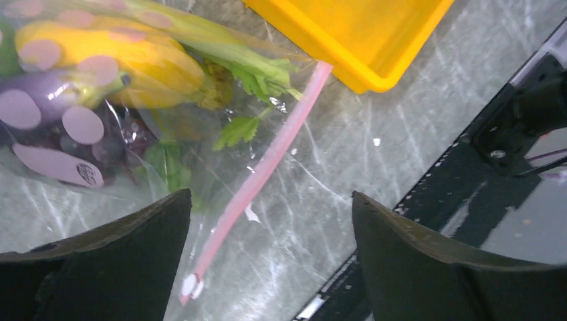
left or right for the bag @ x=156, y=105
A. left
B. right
A
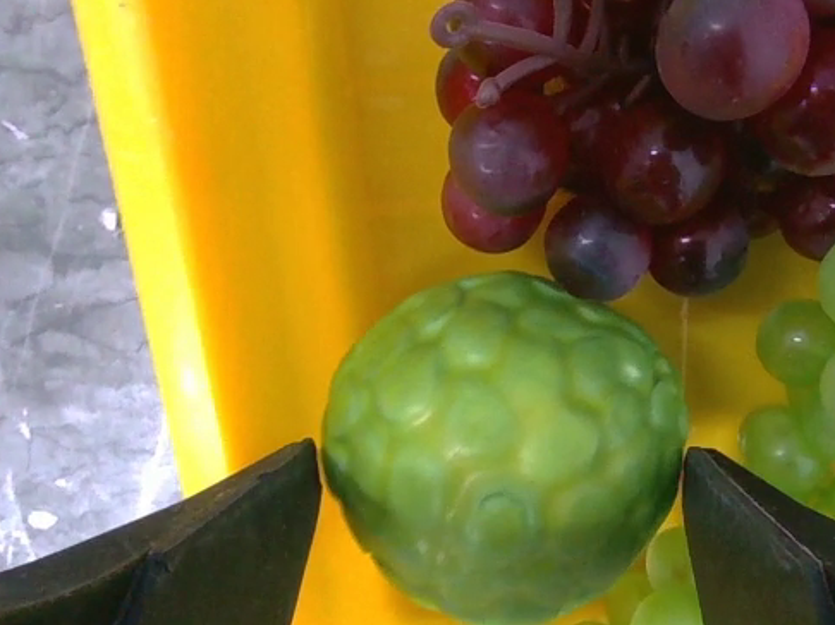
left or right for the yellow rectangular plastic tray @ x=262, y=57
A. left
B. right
A
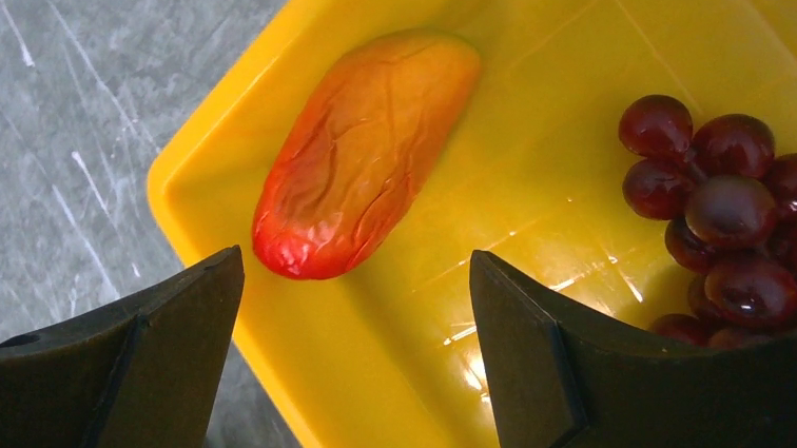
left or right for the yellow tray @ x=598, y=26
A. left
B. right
B
